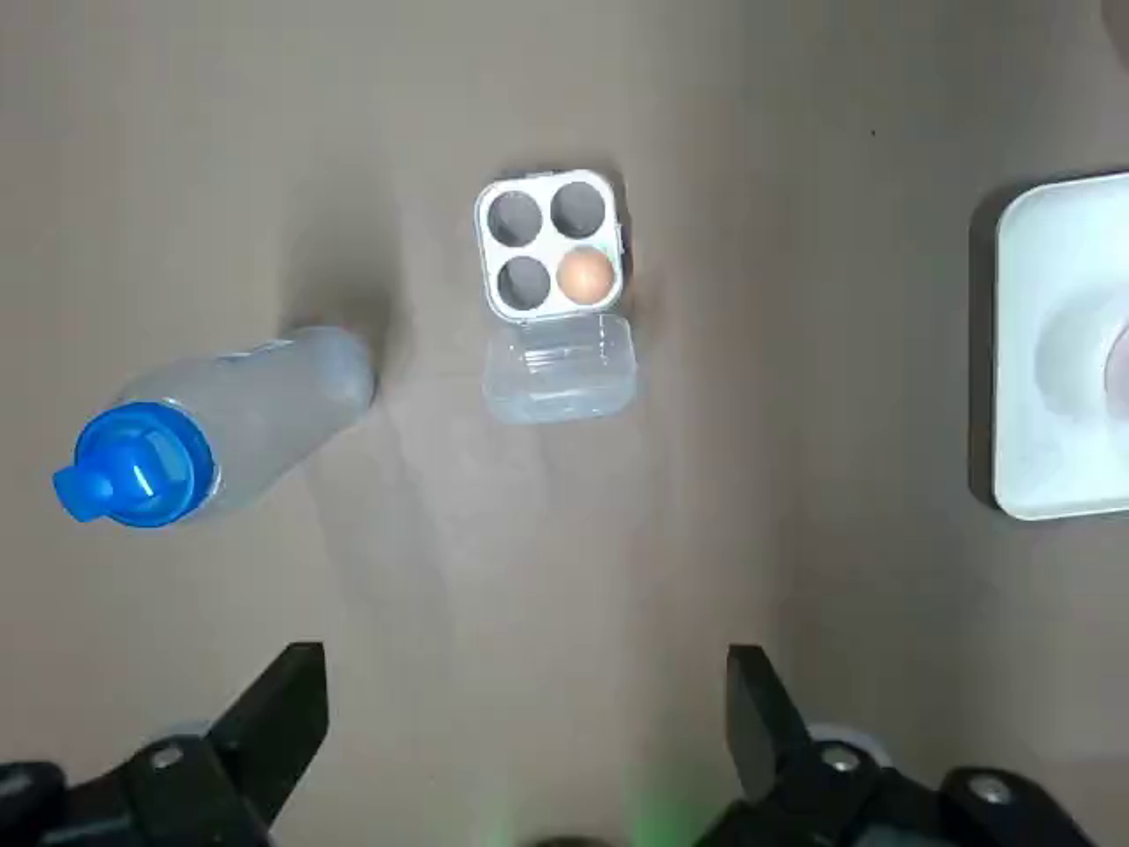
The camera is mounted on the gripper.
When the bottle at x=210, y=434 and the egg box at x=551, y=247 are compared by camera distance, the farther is the egg box.
